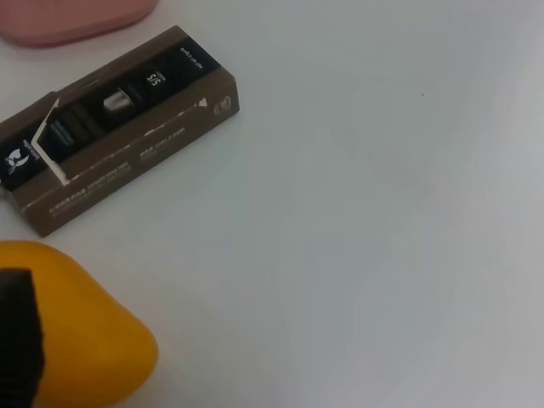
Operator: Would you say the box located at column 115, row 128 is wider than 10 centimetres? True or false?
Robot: false
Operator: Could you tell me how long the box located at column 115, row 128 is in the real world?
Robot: around 15.0 centimetres
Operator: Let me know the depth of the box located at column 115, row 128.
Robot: around 40.9 centimetres
